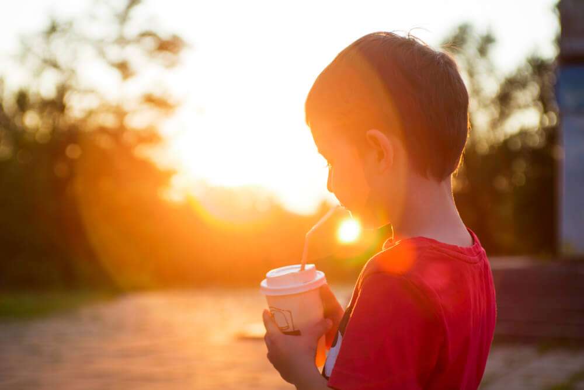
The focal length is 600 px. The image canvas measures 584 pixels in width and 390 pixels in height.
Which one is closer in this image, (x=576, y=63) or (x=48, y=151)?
(x=576, y=63)

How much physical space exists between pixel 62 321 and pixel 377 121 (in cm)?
1023

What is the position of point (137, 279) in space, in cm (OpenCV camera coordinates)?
(-507, 277, 1955)

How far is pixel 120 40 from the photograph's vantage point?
1886cm

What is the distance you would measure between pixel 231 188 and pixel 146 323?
14.1 metres

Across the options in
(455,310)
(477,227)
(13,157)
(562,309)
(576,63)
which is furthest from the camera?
(477,227)

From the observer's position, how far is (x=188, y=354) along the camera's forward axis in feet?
21.6

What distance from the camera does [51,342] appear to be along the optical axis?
306 inches

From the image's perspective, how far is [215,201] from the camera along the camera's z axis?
2170cm

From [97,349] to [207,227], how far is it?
1256 cm

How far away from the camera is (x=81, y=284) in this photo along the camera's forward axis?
18.8 metres

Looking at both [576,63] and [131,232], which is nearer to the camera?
[576,63]

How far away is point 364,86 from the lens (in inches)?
43.0

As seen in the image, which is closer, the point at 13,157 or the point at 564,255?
the point at 564,255

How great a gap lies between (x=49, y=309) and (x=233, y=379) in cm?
814

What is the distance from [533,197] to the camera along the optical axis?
22.1 meters

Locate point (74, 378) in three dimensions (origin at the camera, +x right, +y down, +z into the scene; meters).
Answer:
(-1.97, 1.67, 5.41)

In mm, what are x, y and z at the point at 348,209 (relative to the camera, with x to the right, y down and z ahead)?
(112, 29, 1177)

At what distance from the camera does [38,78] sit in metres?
19.2

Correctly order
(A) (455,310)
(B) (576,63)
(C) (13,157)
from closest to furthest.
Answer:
(A) (455,310)
(B) (576,63)
(C) (13,157)

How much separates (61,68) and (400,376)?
19.8 metres

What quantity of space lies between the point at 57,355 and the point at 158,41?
14.2m

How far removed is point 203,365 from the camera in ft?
19.5
